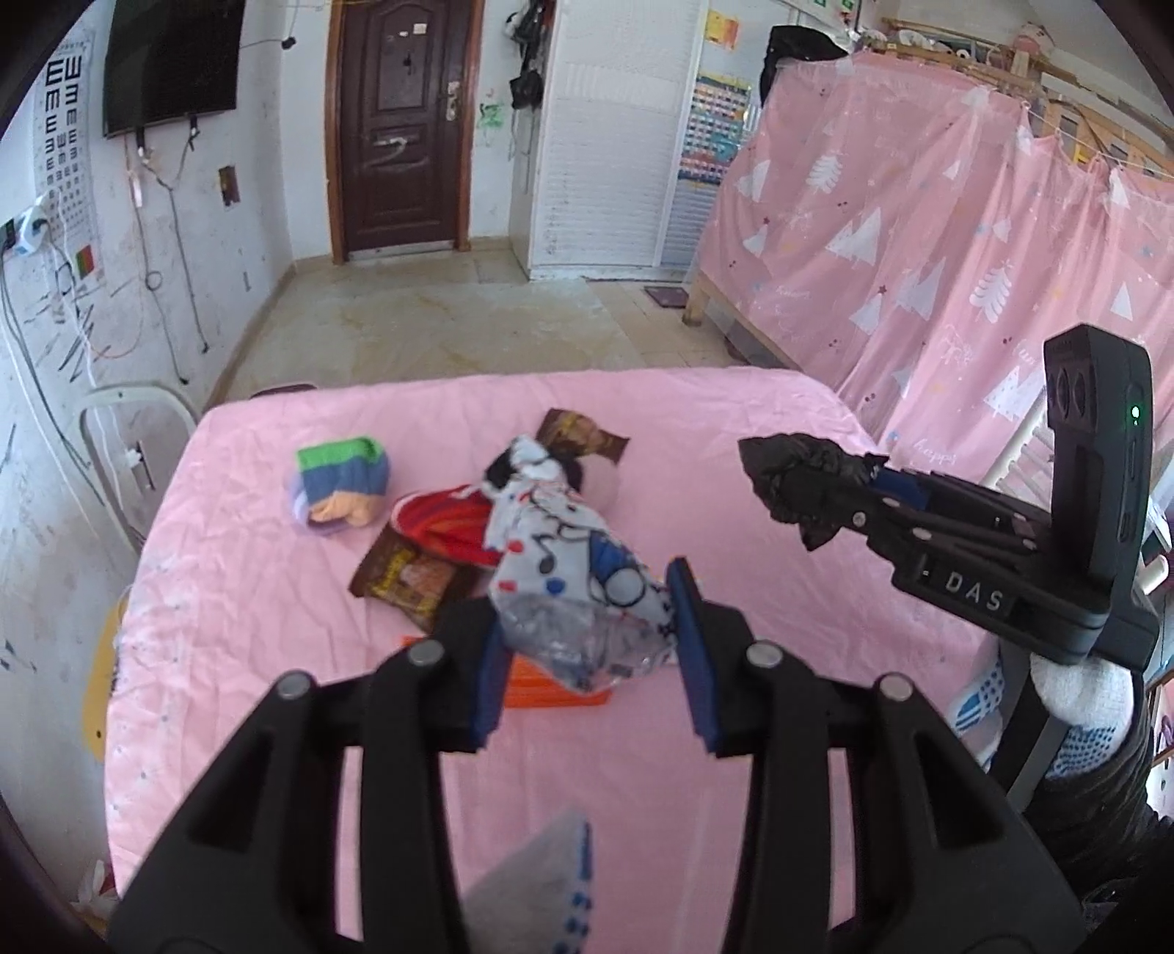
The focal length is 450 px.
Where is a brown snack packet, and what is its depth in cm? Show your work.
Pixel: (569, 432)
Edges: (541, 426), (626, 446)
Apparent span = √((626 - 541)² + (446 - 426)²) = 87 px
Real span ≈ 6.0 cm
Distance from the camera = focal length · real span / apparent span = 450 · 6.0 / 87 = 31.0 cm
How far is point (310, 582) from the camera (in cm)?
20.2
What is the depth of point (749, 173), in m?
1.545
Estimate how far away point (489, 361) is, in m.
1.708
